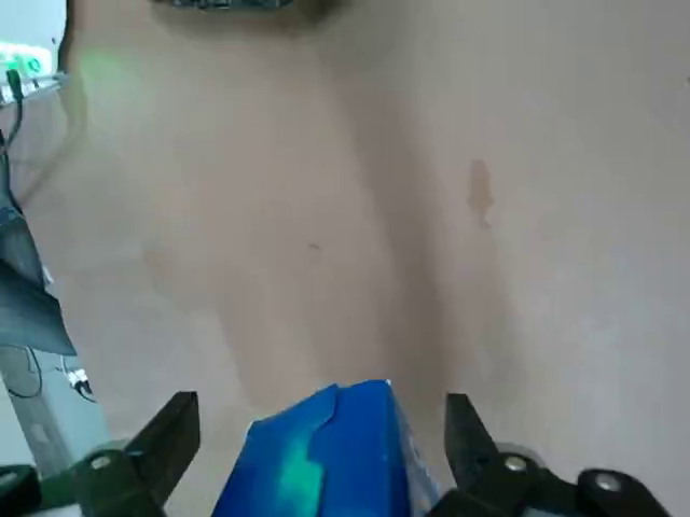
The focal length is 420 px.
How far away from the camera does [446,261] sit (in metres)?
0.467

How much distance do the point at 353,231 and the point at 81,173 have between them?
426 mm

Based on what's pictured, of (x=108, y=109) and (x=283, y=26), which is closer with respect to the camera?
(x=283, y=26)

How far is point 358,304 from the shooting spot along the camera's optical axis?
520 mm

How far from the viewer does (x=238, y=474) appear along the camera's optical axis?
0.495ft

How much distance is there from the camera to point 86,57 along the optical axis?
0.549m

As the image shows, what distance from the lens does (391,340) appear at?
520 millimetres

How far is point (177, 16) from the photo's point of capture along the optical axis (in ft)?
1.602

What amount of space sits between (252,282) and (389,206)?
21.8 cm

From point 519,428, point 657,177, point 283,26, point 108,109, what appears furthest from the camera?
point 108,109

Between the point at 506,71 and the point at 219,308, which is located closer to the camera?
the point at 506,71

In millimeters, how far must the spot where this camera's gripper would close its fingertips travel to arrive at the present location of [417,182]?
339

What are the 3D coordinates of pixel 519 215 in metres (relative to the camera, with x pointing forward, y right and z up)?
(0.428, 0.177, 0.050)

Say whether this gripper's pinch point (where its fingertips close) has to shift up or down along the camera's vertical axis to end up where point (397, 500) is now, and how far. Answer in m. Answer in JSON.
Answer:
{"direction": "down", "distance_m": 0.021}

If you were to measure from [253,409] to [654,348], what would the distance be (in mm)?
520

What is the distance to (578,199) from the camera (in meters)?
0.406

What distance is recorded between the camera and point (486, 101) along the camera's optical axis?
40.7cm

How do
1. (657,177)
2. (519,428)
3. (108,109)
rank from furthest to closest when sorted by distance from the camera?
(108,109)
(519,428)
(657,177)

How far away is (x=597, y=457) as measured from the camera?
1.563 feet

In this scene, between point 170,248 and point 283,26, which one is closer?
point 283,26

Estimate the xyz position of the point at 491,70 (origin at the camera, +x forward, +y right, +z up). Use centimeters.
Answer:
(39.8, 13.8, 18.6)

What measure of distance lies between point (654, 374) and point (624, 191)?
196 millimetres

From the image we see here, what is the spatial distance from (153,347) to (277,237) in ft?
1.014

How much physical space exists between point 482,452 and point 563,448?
0.473 metres

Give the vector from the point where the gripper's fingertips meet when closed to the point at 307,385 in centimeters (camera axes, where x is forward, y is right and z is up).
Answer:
(42.9, -4.6, -11.8)

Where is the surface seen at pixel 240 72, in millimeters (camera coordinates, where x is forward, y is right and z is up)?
(483, -123, 223)

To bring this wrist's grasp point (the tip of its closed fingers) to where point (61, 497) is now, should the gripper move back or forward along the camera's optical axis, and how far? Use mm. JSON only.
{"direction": "back", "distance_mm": 63}
